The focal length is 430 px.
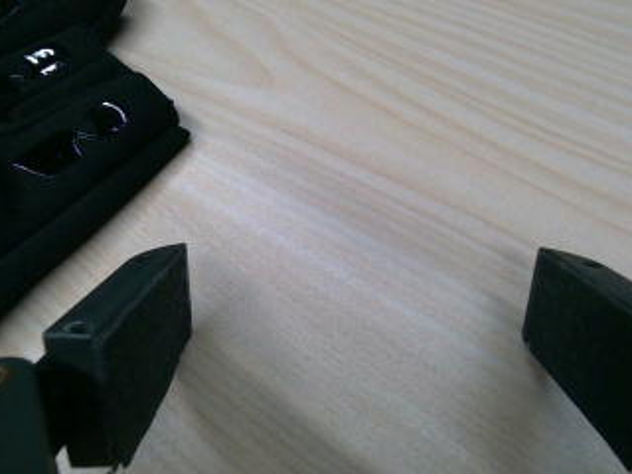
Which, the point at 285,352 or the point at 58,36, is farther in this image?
the point at 58,36

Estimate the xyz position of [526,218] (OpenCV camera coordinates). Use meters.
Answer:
(0.058, -0.005, 0.118)

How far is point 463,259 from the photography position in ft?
0.368

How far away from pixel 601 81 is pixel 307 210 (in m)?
0.111

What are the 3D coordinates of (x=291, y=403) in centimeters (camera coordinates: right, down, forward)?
(-0.5, 3.7, 9.6)

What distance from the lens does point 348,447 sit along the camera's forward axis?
3.60 inches

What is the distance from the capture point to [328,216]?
11.9 centimetres

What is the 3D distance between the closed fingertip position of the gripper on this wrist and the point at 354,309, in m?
0.013

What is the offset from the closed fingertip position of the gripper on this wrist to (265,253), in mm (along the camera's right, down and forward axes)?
(-22, -2, 1)

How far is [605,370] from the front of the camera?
0.223ft

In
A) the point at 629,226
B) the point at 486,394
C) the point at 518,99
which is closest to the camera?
the point at 486,394

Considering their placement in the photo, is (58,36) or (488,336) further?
(58,36)

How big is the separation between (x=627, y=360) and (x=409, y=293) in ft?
0.164

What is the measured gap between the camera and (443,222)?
0.118 m

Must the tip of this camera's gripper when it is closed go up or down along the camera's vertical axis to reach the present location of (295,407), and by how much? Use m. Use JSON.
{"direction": "down", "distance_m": 0.031}

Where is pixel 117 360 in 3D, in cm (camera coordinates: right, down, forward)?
(-2.8, 1.8, 6.1)

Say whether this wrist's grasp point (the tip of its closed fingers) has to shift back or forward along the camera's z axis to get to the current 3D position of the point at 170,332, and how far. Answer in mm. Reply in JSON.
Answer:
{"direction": "back", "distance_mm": 34}

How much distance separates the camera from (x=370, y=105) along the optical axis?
13.9 cm

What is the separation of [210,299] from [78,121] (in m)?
0.061

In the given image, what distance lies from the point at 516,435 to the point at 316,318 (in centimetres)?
5.0

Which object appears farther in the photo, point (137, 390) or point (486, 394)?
point (486, 394)

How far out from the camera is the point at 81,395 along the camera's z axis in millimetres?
59

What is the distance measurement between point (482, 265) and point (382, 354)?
0.118 ft

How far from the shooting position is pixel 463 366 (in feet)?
0.326

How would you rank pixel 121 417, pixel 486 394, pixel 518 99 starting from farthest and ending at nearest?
pixel 518 99 > pixel 486 394 > pixel 121 417

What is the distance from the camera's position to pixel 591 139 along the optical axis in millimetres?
132
